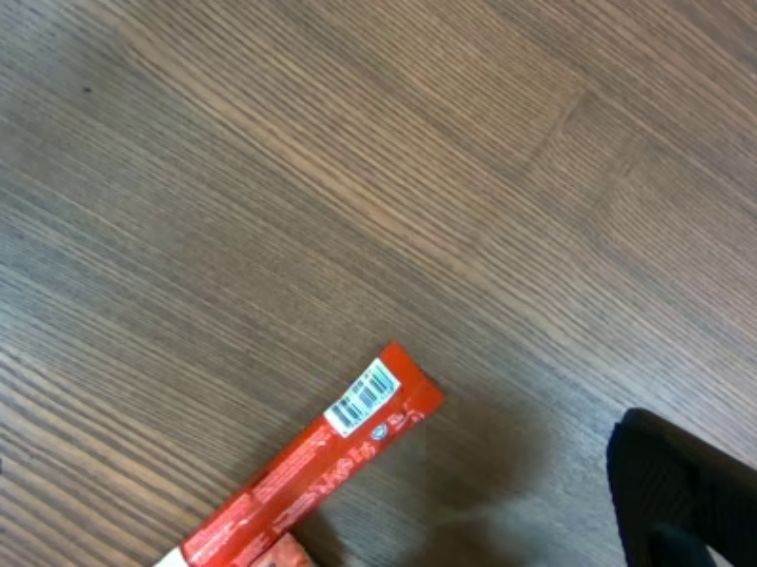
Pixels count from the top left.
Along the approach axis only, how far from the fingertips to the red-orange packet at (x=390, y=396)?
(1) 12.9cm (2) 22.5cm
(1)
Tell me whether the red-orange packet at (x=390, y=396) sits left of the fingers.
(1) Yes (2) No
(2)
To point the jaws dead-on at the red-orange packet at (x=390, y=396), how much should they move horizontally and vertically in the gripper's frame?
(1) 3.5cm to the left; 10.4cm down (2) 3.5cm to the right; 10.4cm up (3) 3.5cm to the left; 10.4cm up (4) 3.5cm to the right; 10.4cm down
(4)
